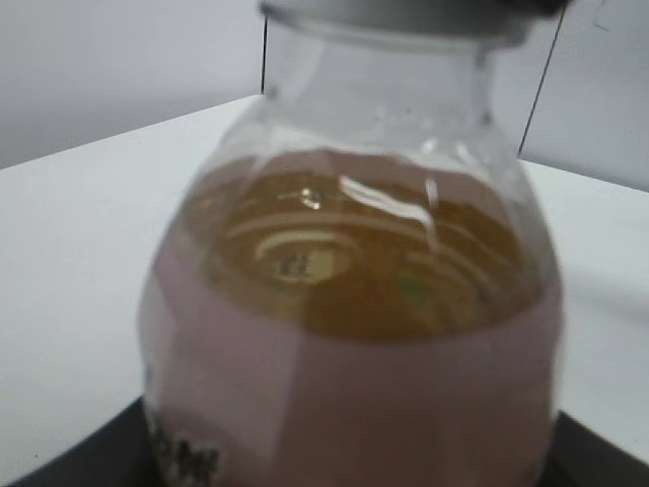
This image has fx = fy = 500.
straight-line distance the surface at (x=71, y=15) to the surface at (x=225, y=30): 215 mm
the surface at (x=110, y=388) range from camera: 240 mm
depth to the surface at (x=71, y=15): 523 mm
